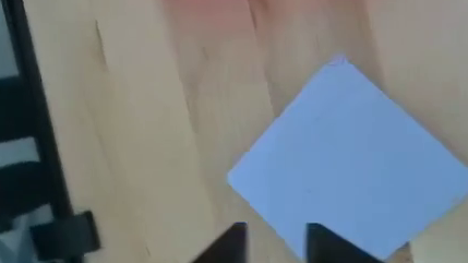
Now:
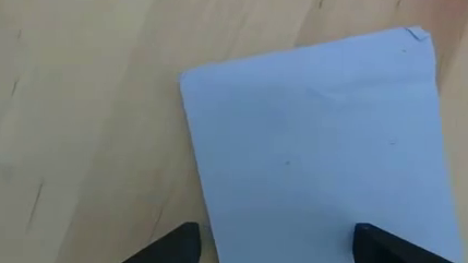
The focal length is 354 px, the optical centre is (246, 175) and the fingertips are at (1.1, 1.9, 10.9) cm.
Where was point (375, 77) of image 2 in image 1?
[330, 103]
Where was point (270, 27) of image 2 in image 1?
[255, 115]
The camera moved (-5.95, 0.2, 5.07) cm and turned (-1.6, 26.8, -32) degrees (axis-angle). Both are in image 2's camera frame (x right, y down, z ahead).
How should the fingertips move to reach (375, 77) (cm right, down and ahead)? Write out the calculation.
Same point in image 1: (330, 103)
Lens distortion: small
Corrected for the turn = (330, 103) rotated by (1.6, -26.8, 32) degrees = (198, 104)
Parallax in x = 198 - 375 = -177 px
Pixels from centre = 198 - 246 = -48 px
Depth = (focal length * move right - pixels from centre * move ahead) / parallax = (354 * (-5.95) - (-48) * 5.07) / (-177) = (-2106.3 - (-243.36)) / (-177) = -1862.94 / (-177) = 10.5 cm
Right of the camera = (x - centre x) * depth / focal length = (375 - 246) * 10.5 / 354 = 3.8 cm
Down from the camera = (y - centre y) * depth / focal length = (77 - 175) * 10.5 / 354 = -2.9 cm
From the fingertips = (right, down, depth) - fingertips = (3.8, -2.9, 10.5) - (1.1, 1.9, 10.9) = (2.7, -4.8, -0.4) cm
Would the fingertips close on that exact spot? no
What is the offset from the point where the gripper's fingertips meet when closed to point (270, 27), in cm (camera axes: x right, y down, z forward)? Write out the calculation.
Same point in image 1: (255, 115)
Lens distortion: small
Corrected for the turn = (255, 115) rotated by (1.6, -26.8, 32) degrees = (126, 67)
Parallax in x = 126 - 270 = -144 px
Pixels from centre = 126 - 246 = -120 px
Depth = (focal length * move right - pixels from centre * move ahead) / parallax = (354 * (-5.95) - (-120) * 5.07) / (-144) = (-2106.3 - (-608.4)) / (-144) = -1497.9 / (-144) = 10.4 cm
Right of the camera = (x - centre x) * depth / focal length = (270 - 246) * 10.4 / 354 = 0.7 cm
Down from the camera = (y - centre y) * depth / focal length = (27 - 175) * 10.4 / 354 = -4.3 cm
From the fingertips = (right, down, depth) - fingertips = (0.7, -4.3, 10.4) - (1.1, 1.9, 10.9) = (-0.4, -6.2, -0.5) cm
Would the fingertips close on that exact spot? no
